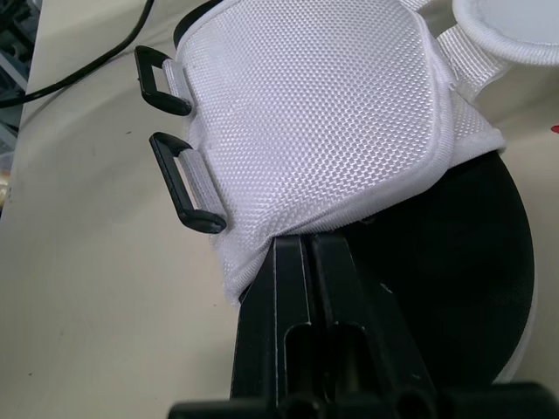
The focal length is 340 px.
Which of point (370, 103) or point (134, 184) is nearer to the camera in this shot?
point (370, 103)

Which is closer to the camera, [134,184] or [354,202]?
[354,202]

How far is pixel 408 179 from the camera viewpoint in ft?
0.282

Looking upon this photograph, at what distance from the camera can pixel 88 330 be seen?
124 millimetres

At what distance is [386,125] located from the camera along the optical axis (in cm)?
9.2

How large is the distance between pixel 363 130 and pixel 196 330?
0.275ft

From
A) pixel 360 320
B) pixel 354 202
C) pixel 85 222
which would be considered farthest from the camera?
pixel 85 222

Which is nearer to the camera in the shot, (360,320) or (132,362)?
(360,320)

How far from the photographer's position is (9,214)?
0.173 m

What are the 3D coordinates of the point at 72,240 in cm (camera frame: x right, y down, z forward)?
(-9.4, 1.4, 15.2)

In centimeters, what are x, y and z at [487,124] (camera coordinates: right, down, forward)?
(6.2, -2.6, 10.1)

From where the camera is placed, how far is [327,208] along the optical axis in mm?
87

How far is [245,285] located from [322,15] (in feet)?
0.298

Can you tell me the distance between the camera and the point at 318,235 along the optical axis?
87 millimetres

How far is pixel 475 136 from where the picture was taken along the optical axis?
0.318 feet

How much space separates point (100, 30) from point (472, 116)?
0.301m

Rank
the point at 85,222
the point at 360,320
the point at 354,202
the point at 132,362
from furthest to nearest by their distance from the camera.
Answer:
the point at 85,222
the point at 132,362
the point at 354,202
the point at 360,320

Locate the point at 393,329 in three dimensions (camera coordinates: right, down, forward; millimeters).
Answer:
(20, 22, 61)

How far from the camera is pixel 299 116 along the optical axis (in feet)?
0.328

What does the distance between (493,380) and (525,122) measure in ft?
0.346

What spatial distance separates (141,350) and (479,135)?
12.7 centimetres

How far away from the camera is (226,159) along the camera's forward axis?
0.108 meters

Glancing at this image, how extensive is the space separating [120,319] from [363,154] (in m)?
0.104
